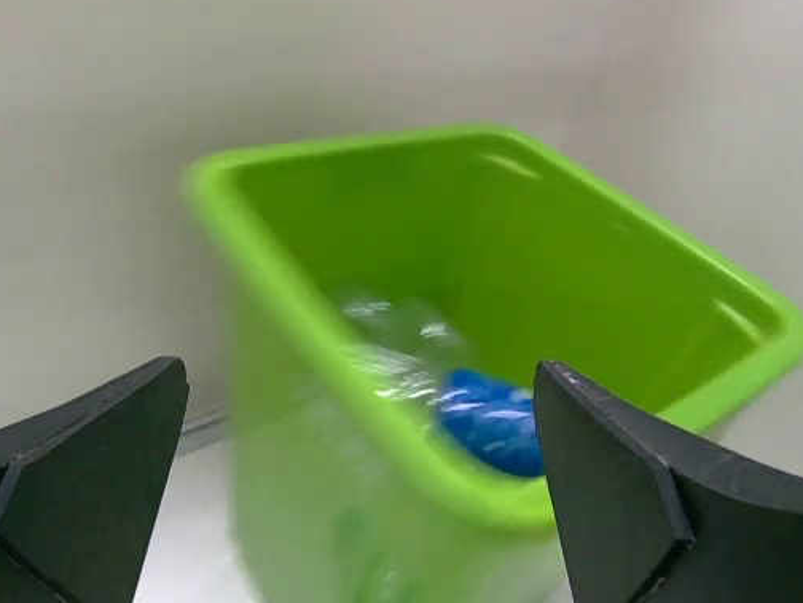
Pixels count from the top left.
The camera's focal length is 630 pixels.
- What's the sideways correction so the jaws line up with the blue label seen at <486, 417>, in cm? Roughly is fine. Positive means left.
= -6
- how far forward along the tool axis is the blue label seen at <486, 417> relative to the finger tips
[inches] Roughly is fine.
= 4
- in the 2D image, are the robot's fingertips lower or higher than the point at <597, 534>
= higher
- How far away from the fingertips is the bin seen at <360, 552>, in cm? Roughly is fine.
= 21
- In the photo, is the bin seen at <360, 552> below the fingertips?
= yes
